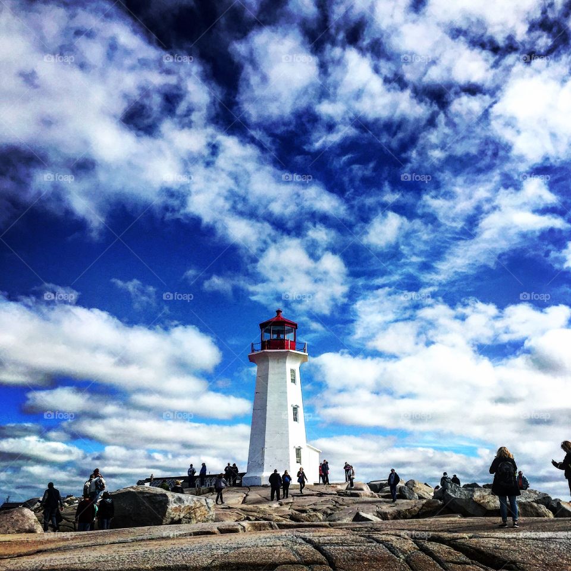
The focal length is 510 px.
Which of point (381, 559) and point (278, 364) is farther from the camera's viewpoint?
point (278, 364)

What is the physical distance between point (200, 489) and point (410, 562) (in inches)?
1084

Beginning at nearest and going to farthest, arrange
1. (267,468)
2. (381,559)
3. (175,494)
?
1. (381,559)
2. (175,494)
3. (267,468)

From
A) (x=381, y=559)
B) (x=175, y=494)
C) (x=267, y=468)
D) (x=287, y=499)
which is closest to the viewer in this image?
(x=381, y=559)

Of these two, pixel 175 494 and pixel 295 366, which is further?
pixel 295 366

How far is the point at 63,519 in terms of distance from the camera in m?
22.4

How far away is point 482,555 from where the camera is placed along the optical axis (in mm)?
9094

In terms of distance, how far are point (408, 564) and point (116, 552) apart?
17.5 ft

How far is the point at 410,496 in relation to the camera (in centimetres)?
2809

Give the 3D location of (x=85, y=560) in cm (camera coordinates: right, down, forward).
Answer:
(-353, 485, 908)

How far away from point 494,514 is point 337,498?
43.6 ft

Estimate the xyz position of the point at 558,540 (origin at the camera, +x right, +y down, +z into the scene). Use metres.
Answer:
(5.03, 4.71, 9.48)

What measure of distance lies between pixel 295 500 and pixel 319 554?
21.0 meters

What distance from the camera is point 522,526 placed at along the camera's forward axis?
1134 cm

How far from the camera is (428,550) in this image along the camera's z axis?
30.8 ft

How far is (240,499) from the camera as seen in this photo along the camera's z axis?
2958 cm

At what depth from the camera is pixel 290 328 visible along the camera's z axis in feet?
143

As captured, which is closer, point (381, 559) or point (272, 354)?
point (381, 559)

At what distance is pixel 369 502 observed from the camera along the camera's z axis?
26.0m

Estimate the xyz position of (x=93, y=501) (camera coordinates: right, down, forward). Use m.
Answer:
(-6.35, 7.14, 17.00)

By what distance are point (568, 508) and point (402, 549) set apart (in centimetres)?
1065

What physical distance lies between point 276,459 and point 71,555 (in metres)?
29.6

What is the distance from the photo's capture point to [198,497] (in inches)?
752
